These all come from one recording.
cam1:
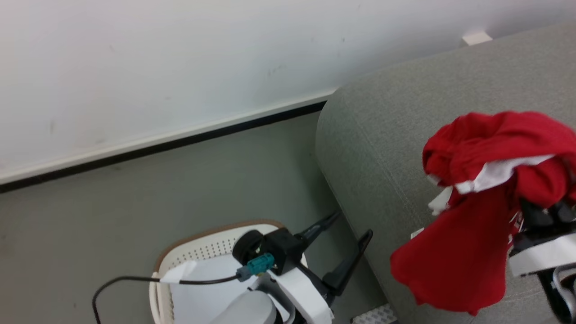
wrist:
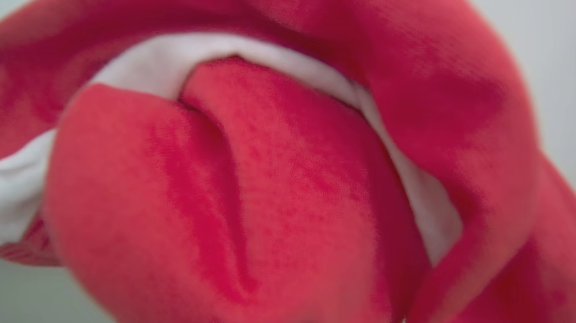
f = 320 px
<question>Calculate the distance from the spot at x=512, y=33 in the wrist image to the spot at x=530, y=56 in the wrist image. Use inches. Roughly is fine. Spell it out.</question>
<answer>three inches</answer>
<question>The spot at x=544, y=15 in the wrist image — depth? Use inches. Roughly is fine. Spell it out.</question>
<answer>twenty-eight inches</answer>
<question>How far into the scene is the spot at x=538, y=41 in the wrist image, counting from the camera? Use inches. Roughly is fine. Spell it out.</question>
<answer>twenty-nine inches</answer>
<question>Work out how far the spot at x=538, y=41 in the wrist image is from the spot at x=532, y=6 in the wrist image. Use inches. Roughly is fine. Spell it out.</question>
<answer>three inches</answer>
